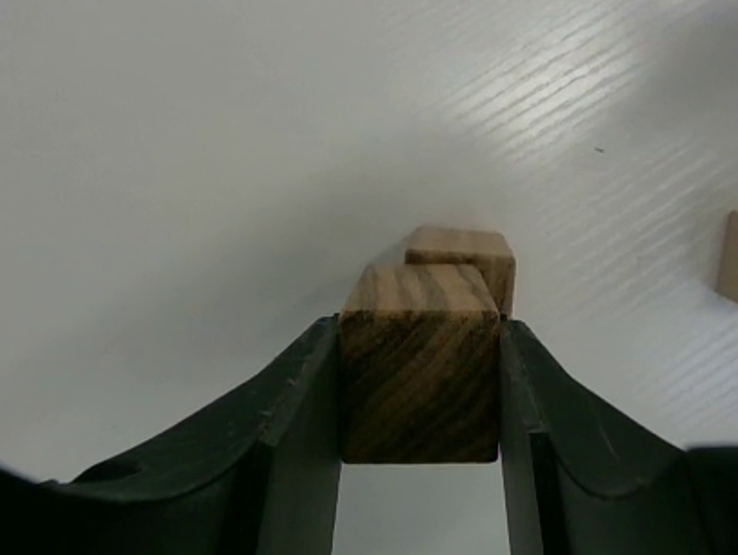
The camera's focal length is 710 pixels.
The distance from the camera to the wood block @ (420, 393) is 5.3 inches.
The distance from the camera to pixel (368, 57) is 9.4 inches.
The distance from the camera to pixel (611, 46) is 8.9 inches.
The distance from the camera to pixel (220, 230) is 10.0 inches.
